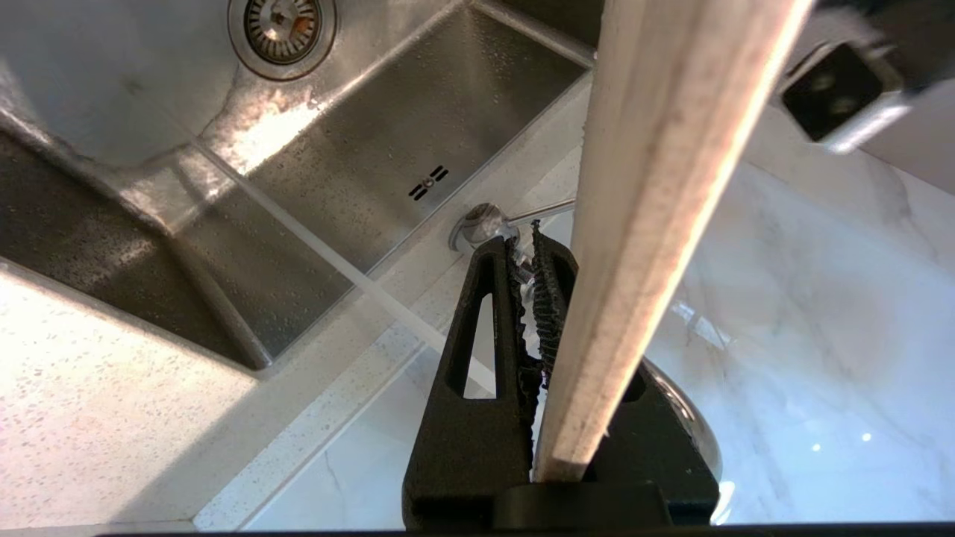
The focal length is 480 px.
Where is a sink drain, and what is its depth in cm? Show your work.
Location: (280, 28)
Edges: (231, 40), (332, 40)
Apparent size = 332 - 231 = 101 px
Real size: about 10.4 cm
Distance = focal length * real size / apparent size = 480 * 10.4 / 101 = 49.4 cm
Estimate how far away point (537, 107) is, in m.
0.54
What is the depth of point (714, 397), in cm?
50.6
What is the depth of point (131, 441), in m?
0.36
